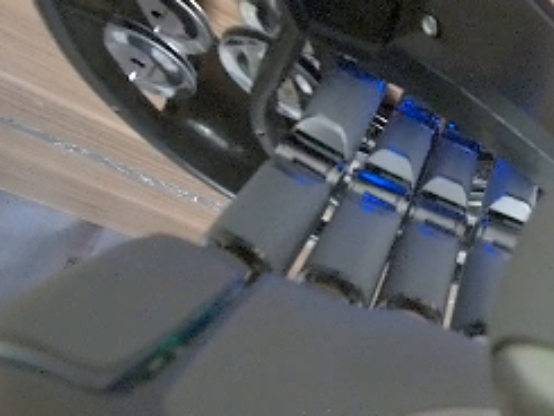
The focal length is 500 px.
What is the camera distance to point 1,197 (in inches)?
25.79

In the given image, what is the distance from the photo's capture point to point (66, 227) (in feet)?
2.139

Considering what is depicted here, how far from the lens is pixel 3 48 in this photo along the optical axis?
11.51 inches

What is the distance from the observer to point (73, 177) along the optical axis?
456mm

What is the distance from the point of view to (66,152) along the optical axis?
405mm

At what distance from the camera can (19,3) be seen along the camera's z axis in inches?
9.80
